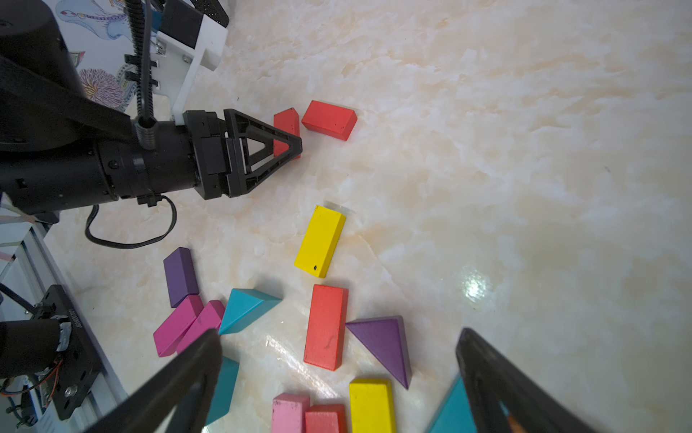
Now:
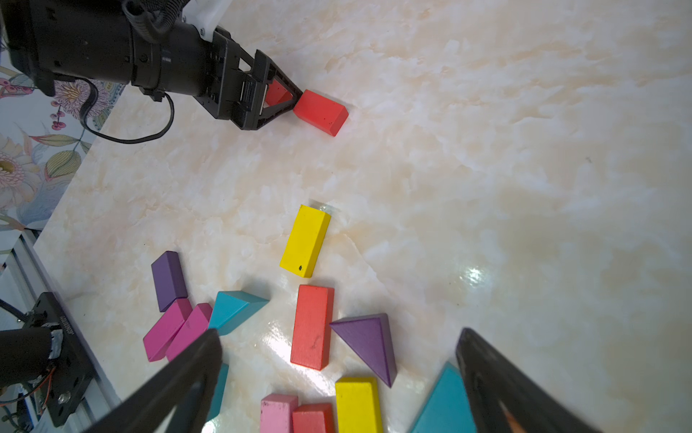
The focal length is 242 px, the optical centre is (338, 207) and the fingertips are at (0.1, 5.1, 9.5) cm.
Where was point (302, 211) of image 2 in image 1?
[317, 212]
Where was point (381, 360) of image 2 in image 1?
[398, 362]
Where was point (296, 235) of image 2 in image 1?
[310, 235]
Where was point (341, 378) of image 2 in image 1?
[355, 379]
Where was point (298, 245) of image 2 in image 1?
[313, 245]
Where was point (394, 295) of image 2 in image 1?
[409, 297]
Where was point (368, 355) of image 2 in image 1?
[385, 356]
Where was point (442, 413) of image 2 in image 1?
[458, 418]
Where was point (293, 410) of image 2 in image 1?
[305, 410]
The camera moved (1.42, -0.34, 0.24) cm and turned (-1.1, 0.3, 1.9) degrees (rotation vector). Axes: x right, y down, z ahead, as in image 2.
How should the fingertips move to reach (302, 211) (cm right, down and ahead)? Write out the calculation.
Same point in image 1: (317, 212)
Lens distortion: small
With the camera's turn undone = (317, 212) rotated by (1.1, -0.3, -1.9) degrees = (316, 208)
Parallax in x = 316 - 302 = 14 px
Pixels from centre = 316 - 338 = -22 px
Depth = (focal length * move right - pixels from centre * move ahead) / parallax = (242 * 1.42 - (-22) * 0.24) / 14 = (343.64 - (-5.28)) / 14 = 348.92 / 14 = 24.9 cm
Right of the camera = (x - centre x) * depth / focal length = (302 - 338) * 24.9 / 242 = -3.7 cm
Down from the camera = (y - centre y) * depth / focal length = (211 - 207) * 24.9 / 242 = 0.4 cm
Offset = (right, down, depth) - fingertips = (-3.7, 0.4, 24.9) - (0.1, 5.1, 9.5) = (-3.8, -4.7, 15.4) cm
Would closing now pinch that exact spot? no
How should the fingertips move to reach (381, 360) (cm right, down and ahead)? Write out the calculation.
Same point in image 1: (398, 362)
Lens distortion: small
With the camera's turn undone = (398, 362) rotated by (1.1, -0.3, -1.9) degrees = (401, 353)
Parallax in x = 401 - 381 = 20 px
Pixels from centre = 401 - 338 = 63 px
Depth = (focal length * move right - pixels from centre * move ahead) / parallax = (242 * 1.42 - 63 * 0.24) / 20 = (343.64 - 15.12) / 20 = 328.52 / 20 = 16.4 cm
Right of the camera ~ 3.0 cm
Down from the camera ~ 9.6 cm
Offset = (right, down, depth) - fingertips = (3.0, 9.6, 16.4) - (0.1, 5.1, 9.5) = (2.9, 4.5, 6.9) cm
Would closing now pinch that exact spot? no
